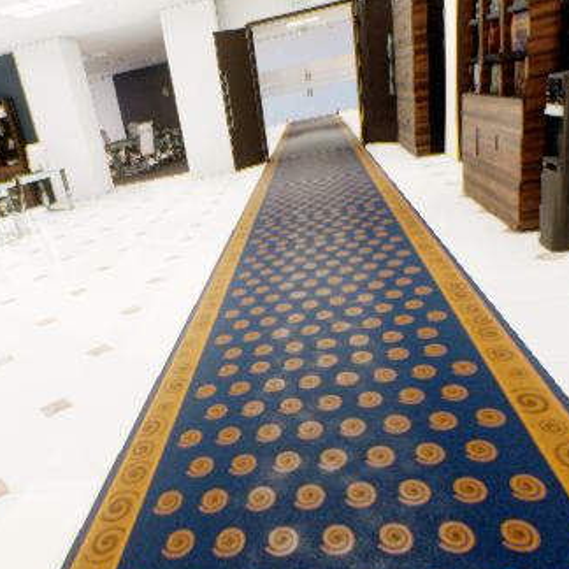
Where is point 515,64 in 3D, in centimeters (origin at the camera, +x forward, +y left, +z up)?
(478, -167, 159)

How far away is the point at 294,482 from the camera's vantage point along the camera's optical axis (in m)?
2.09

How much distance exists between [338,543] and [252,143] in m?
10.6

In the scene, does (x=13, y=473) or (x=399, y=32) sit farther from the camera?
(x=399, y=32)

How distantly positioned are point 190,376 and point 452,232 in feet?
9.52

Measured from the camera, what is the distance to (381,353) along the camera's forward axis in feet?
10.00

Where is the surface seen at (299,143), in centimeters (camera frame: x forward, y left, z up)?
(1485, -26, 340)

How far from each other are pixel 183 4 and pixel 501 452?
10580 mm

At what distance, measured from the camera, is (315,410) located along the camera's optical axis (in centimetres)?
258

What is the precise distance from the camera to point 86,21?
10.1 metres

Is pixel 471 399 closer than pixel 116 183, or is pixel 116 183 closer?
pixel 471 399

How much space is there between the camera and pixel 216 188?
32.6ft

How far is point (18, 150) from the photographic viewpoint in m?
11.7

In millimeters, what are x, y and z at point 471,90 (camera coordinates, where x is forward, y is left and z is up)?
(6039, -1727, 1794)

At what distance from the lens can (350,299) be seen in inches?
153

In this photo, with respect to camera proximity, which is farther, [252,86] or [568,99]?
[252,86]

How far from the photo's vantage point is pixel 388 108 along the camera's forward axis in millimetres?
11247

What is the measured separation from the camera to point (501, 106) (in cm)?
491

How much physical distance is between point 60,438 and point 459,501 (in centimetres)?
184

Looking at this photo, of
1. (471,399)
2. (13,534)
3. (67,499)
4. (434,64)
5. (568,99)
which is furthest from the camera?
(434,64)

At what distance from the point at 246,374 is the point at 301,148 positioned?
11.1 meters

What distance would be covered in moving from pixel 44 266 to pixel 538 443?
5738mm

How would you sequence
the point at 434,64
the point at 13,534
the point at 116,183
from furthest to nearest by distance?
the point at 116,183 → the point at 434,64 → the point at 13,534
